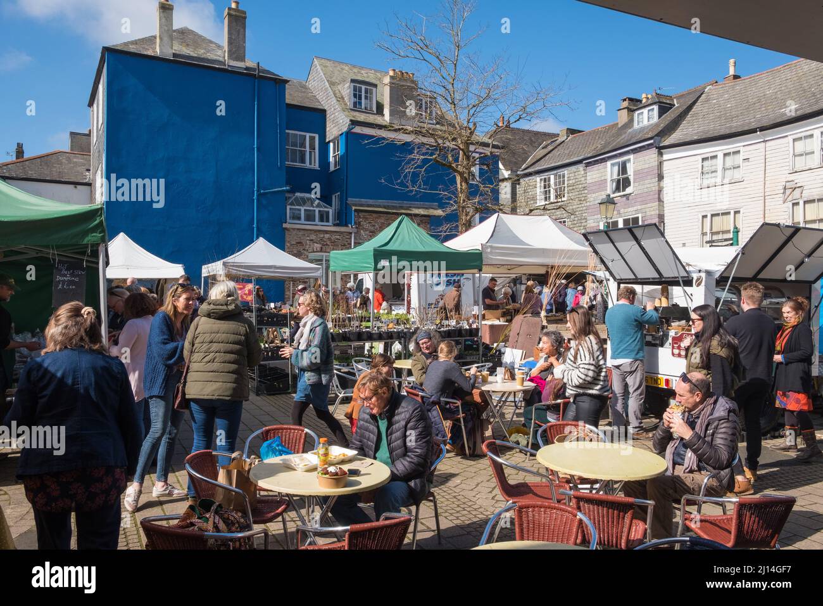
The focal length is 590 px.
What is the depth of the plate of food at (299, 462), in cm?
388.9
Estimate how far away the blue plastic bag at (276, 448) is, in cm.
424.6
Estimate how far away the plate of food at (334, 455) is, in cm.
397.9
